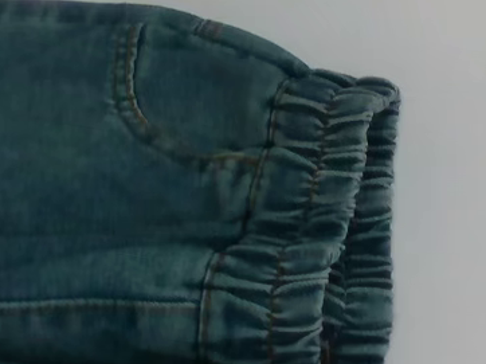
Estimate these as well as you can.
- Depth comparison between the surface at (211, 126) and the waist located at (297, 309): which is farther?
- The surface at (211, 126)
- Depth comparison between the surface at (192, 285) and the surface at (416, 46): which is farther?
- The surface at (416, 46)
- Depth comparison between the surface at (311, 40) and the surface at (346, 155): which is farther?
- The surface at (311, 40)
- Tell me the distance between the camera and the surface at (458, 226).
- Approximately 0.334 m
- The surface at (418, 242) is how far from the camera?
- Approximately 0.334 m
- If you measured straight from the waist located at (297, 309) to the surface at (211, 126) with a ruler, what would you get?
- Approximately 0.104 m
